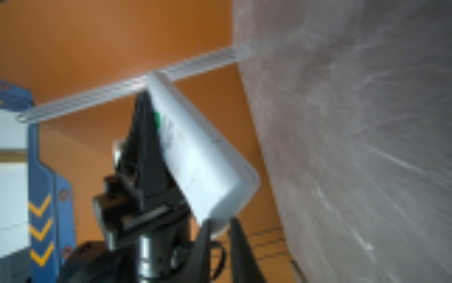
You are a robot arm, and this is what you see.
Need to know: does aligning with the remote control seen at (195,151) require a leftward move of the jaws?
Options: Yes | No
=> Yes
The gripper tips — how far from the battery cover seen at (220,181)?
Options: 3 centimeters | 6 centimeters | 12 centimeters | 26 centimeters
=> 3 centimeters
